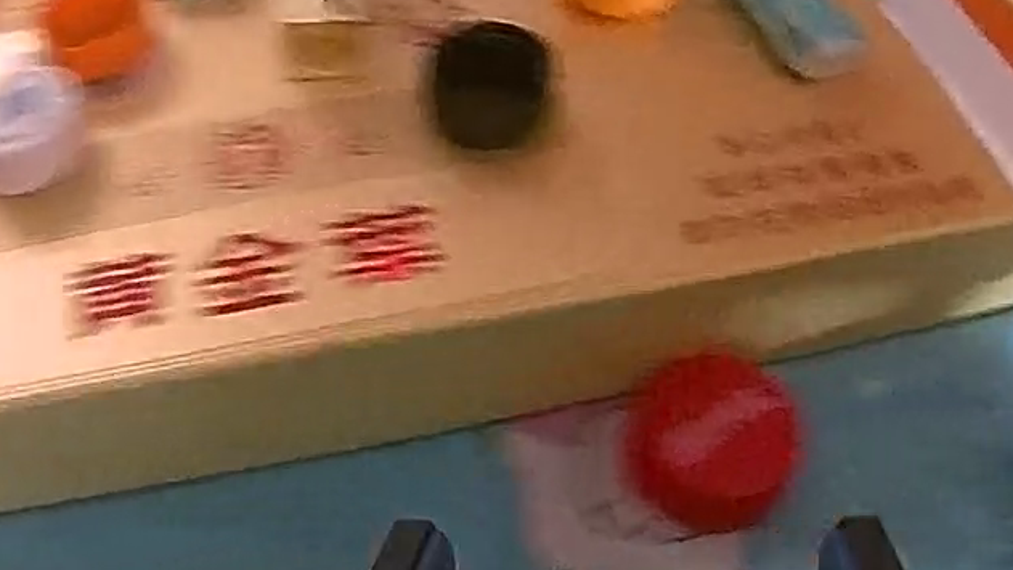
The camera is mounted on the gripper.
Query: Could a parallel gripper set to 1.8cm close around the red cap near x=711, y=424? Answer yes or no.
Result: No
